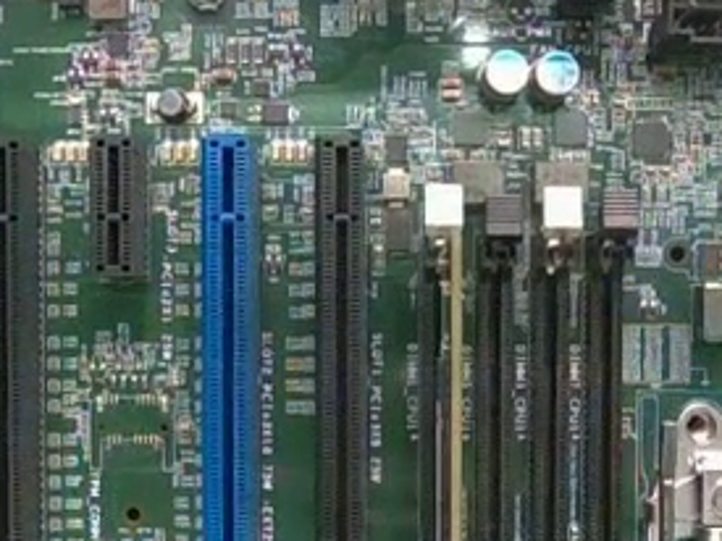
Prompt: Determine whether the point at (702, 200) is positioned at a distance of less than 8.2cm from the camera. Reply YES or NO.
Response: NO

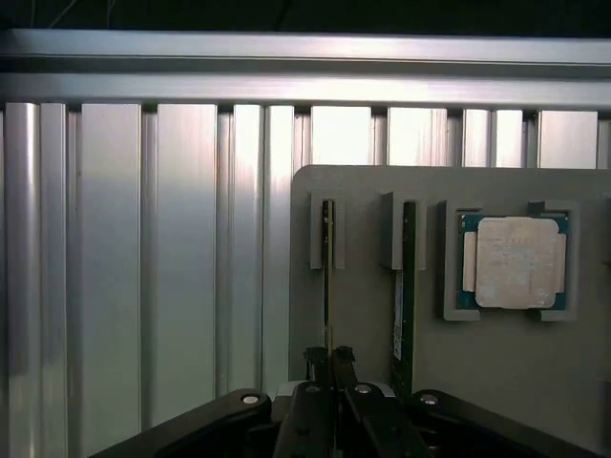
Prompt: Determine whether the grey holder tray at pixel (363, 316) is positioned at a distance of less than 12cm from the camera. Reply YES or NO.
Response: NO

